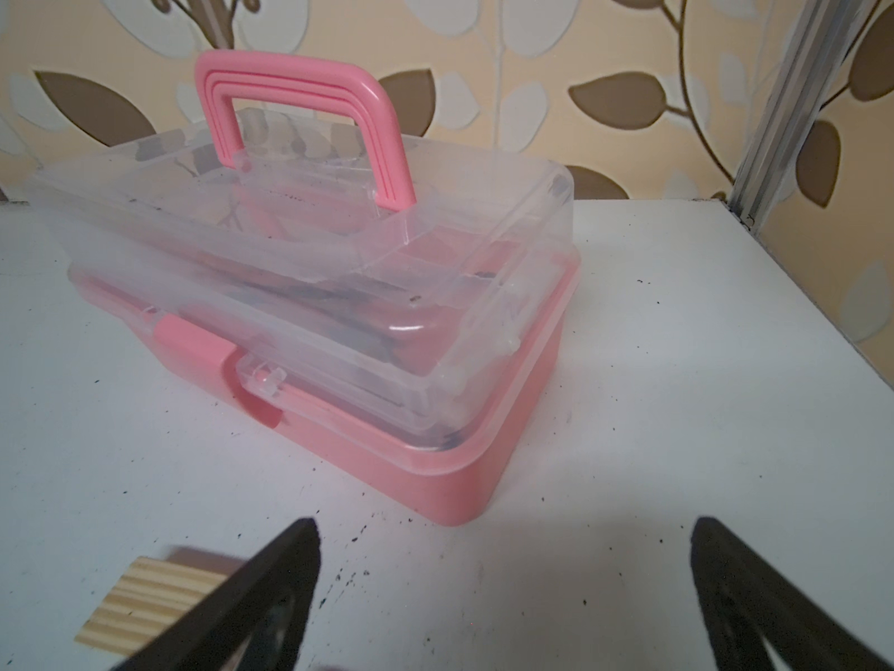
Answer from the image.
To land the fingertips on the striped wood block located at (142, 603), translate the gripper 6in left, 3in down and 1in forward.
